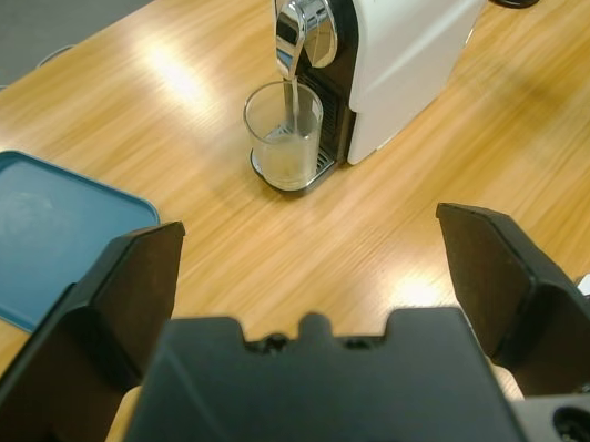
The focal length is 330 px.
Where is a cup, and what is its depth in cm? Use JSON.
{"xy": [284, 110], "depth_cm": 33.4}
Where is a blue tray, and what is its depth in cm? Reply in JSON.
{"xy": [28, 225], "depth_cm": 36.9}
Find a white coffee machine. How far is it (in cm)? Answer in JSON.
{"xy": [373, 32], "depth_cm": 23.2}
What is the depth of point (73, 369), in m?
0.071
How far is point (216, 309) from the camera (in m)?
0.345
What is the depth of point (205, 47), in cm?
47.0
